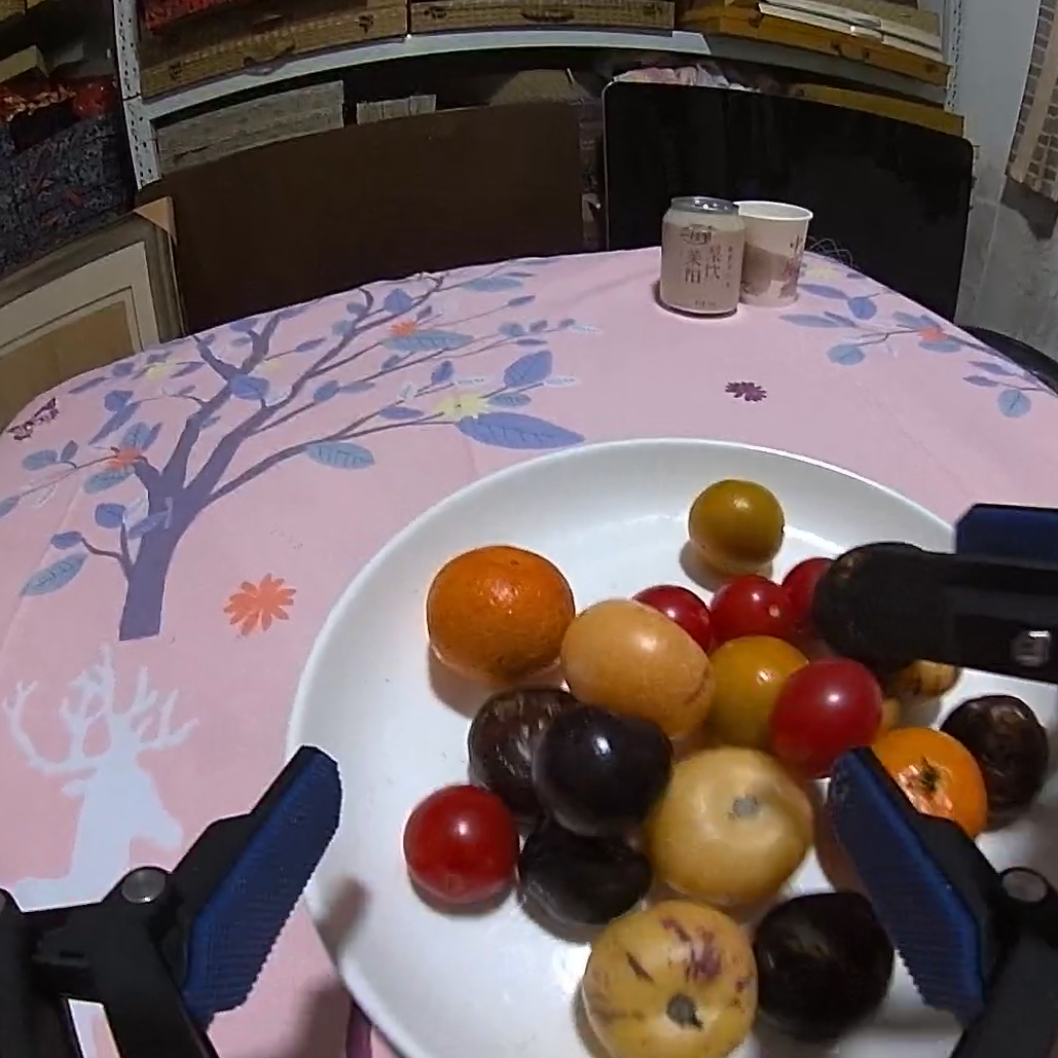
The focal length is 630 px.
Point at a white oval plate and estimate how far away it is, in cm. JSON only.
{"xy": [475, 998], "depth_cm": 12.9}
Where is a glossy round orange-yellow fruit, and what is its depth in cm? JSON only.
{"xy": [498, 608], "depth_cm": 18.2}
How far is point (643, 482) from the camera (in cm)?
26.0
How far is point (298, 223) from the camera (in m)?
1.000
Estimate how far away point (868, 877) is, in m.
0.092
